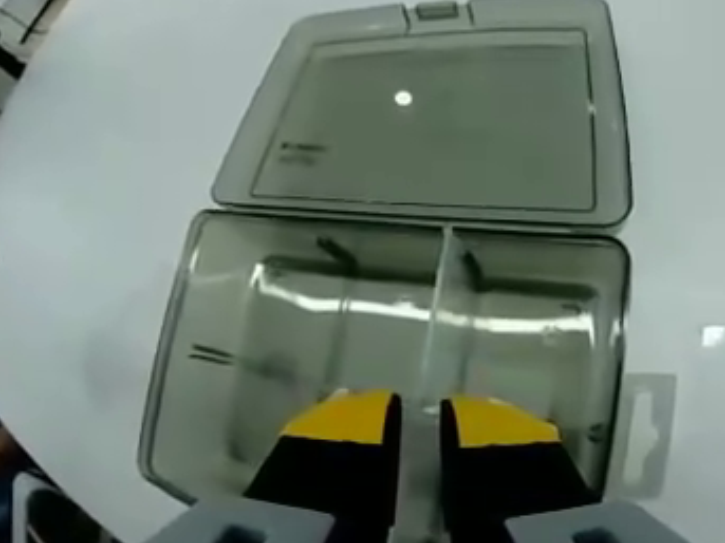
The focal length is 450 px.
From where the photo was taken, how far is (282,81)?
203 millimetres

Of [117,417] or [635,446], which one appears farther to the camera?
[117,417]

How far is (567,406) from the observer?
14.2 cm

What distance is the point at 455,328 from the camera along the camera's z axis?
6.40 inches

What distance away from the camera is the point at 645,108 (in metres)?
0.158

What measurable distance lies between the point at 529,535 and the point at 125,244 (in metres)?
0.275

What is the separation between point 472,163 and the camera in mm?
155

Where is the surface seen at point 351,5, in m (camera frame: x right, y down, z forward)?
(-0.011, -0.166, 0.246)

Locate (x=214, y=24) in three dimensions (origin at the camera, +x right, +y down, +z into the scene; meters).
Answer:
(-0.123, -0.188, 0.301)

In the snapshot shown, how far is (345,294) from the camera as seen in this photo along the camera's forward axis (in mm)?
189

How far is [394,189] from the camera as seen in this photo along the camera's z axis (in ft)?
0.537

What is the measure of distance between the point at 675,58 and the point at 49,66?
684 millimetres

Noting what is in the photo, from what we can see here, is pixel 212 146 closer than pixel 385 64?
No

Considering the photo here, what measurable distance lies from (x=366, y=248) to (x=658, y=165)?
125mm

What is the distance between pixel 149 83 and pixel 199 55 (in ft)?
0.185

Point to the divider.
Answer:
(434, 313)

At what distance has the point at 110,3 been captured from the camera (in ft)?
1.433

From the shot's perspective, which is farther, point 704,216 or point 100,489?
point 100,489
